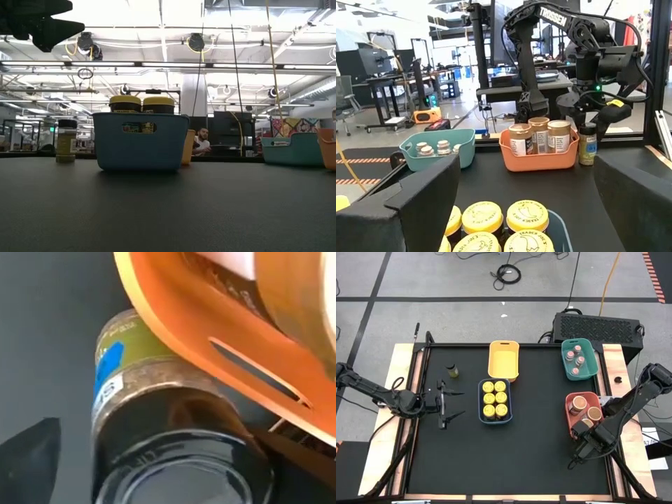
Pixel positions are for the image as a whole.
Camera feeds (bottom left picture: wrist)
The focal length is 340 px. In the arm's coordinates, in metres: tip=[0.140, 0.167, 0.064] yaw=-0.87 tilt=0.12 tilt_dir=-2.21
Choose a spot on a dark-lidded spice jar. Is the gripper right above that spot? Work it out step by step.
Dark-lidded spice jar: pixel (175, 466)
Spot straight below the gripper: (152, 431)
Gap right in the picture ≈ 0.002 m
Gap up in the picture ≈ 0.013 m (as if seen from straight overhead; perspective puts the point's pixel below the landing spot)
Picture right, in the arm's axes = (cos(yaw), sin(yaw)) = (cos(-0.87), sin(-0.87)) = (0.645, -0.764)
Picture up, in the arm's axes = (-sin(yaw), cos(yaw)) = (0.764, 0.645)
Move = gap right × picture right + gap up × picture up = 0.002 × (0.645, -0.764) + 0.013 × (0.764, 0.645) = (0.011, 0.007) m
New position = tip + move = (0.140, 0.167) + (0.011, 0.007) = (0.151, 0.174) m
Distance to move = √(0.011² + 0.007²) = 0.013 m
Lined up (within 0.02 m)? 0.013 < 0.02, so yes
